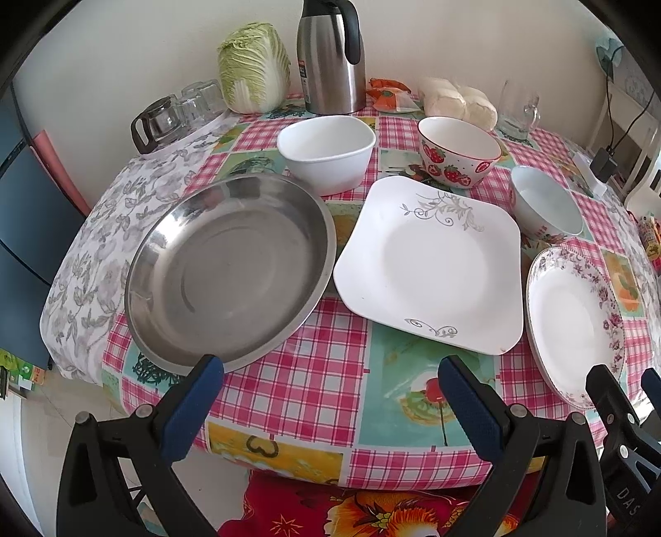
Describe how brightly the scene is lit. Bright and evenly lit
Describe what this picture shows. Black gripper jaws reach over a table with a patterned cloth, on which sit a metal pan, bowls, plates, a flask and a cabbage.
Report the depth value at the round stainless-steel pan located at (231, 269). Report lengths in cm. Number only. 24.8
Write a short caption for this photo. Dishes and kitchen items are laid out on a colourful tablecloth in front of robot grippers.
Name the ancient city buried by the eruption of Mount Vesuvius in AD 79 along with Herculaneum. Pompeii
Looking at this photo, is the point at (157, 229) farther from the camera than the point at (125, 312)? Yes
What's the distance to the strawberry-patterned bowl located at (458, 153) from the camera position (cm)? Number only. 22.2
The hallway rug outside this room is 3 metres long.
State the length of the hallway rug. 3 metres
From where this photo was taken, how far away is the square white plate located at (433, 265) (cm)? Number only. 22.3
